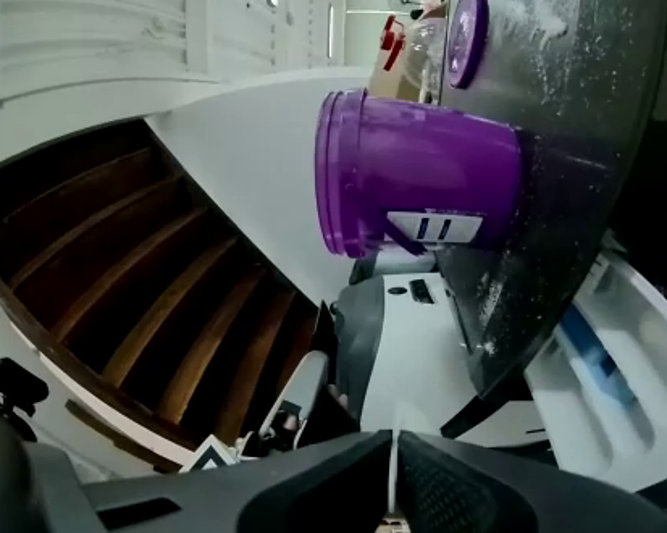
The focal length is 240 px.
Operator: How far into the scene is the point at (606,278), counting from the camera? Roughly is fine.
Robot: 12 cm.
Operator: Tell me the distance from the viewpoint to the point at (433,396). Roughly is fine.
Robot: 42 cm.
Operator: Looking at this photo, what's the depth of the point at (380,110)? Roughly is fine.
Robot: 17 cm.
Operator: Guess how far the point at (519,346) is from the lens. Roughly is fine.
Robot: 14 cm.
